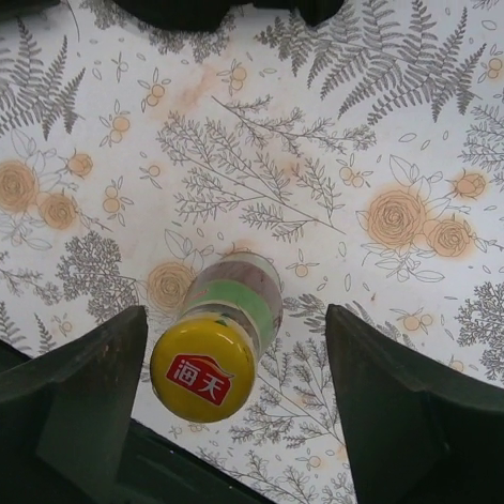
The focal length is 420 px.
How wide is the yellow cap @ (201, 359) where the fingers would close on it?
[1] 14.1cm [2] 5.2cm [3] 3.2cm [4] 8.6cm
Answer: 3
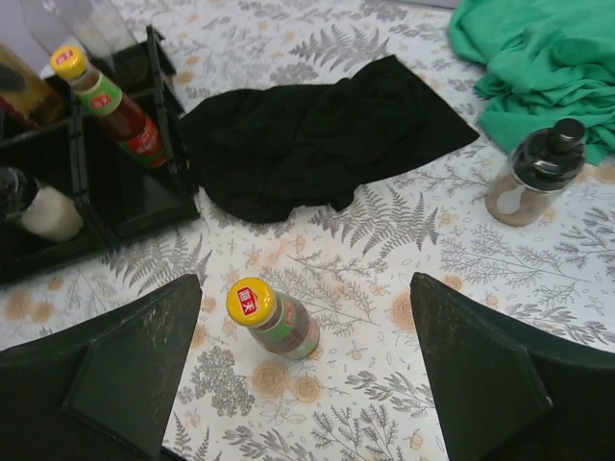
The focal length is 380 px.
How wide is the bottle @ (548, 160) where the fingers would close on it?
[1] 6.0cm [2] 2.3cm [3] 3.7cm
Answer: 1
